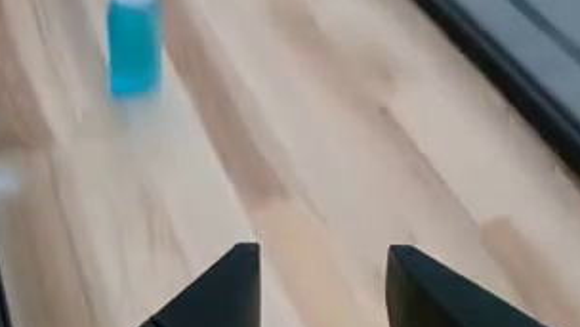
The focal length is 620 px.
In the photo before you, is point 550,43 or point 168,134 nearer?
point 168,134

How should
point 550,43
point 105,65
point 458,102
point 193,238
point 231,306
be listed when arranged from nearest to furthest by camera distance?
point 231,306 → point 193,238 → point 105,65 → point 458,102 → point 550,43

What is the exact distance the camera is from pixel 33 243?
0.327 m

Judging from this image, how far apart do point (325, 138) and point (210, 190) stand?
0.091 metres

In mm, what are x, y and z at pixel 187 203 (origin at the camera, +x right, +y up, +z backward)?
(-60, -24, -362)

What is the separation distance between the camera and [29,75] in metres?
0.413

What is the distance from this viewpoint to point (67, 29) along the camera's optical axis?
452 mm

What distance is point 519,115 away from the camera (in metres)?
0.465

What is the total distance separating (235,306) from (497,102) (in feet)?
1.409

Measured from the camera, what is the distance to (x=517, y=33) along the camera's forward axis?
2.214 m

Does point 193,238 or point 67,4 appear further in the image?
point 67,4

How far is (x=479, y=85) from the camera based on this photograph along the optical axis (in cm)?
48.3

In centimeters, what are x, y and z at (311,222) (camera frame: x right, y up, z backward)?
(1.2, -3.5, -36.8)

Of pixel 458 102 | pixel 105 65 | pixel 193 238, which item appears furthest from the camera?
pixel 458 102

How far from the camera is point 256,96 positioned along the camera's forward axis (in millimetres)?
433

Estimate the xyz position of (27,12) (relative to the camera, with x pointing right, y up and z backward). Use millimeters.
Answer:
(-198, 113, -458)

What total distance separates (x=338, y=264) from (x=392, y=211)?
5.5cm

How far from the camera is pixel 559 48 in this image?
2192mm

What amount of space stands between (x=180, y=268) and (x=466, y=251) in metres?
0.168

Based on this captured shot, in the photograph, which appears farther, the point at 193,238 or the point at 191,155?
the point at 191,155

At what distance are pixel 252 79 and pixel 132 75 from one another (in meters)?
0.087

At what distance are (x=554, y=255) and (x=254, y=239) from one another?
0.182m

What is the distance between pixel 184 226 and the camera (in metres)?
0.351
